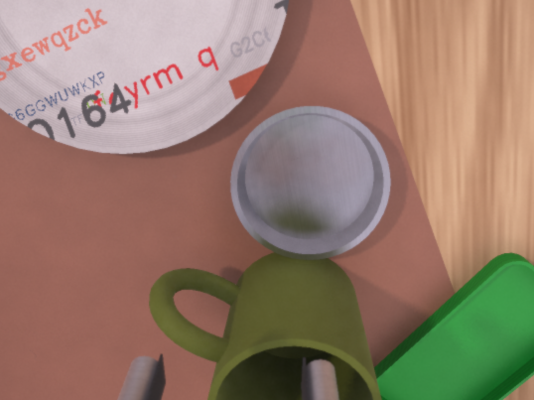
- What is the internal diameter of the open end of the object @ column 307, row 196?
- 6.6 cm
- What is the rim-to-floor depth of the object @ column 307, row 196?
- 1.2 cm
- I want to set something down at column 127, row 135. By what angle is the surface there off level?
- 25 degrees
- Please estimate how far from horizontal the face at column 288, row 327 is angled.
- 90 degrees
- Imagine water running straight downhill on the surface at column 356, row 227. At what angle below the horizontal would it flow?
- 78 degrees
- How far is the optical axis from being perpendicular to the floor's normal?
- 72 degrees
